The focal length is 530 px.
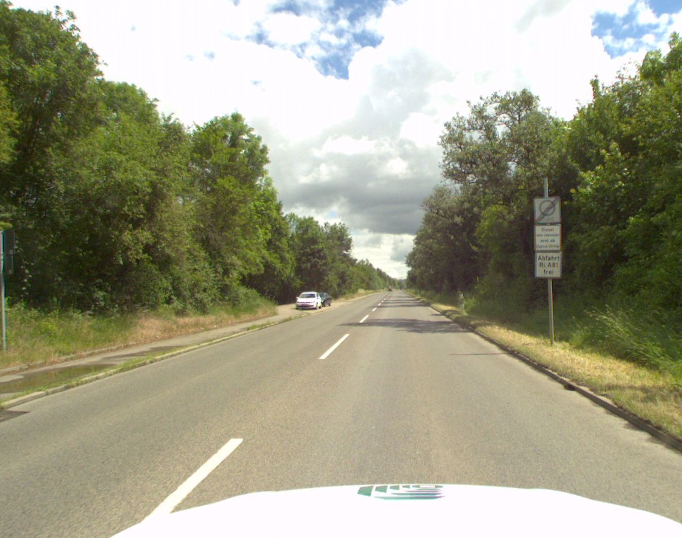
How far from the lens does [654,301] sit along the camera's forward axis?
1122 centimetres

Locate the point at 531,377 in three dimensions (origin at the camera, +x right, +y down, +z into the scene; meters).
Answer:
(3.17, 1.77, 8.33)

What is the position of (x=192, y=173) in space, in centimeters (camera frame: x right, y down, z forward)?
(-664, -429, 2501)

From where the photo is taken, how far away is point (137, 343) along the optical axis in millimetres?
17503

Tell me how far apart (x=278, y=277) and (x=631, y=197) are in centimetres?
5734

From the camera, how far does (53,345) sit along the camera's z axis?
14374 millimetres

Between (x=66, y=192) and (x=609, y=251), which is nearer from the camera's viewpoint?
(x=609, y=251)

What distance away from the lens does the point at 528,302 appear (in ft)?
70.7

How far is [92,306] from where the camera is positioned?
18.5 meters

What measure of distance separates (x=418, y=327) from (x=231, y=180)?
14.6 meters

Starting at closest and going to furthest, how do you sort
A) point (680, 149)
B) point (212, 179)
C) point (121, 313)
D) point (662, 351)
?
point (662, 351), point (680, 149), point (121, 313), point (212, 179)

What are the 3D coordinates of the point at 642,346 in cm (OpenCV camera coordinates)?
(576, 146, 941)

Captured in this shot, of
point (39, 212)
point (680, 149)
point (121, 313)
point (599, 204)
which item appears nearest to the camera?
point (680, 149)

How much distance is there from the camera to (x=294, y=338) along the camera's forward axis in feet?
56.1

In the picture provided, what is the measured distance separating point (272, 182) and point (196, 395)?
24.7 meters

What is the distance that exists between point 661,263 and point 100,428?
11.4 metres

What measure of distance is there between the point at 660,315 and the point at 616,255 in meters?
4.85

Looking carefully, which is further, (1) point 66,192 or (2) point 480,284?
(2) point 480,284

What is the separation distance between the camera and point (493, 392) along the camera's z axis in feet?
24.0

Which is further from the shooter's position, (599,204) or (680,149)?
(599,204)

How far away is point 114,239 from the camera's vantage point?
20655mm

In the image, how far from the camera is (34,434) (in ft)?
21.3

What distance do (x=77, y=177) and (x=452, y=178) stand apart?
13422 mm
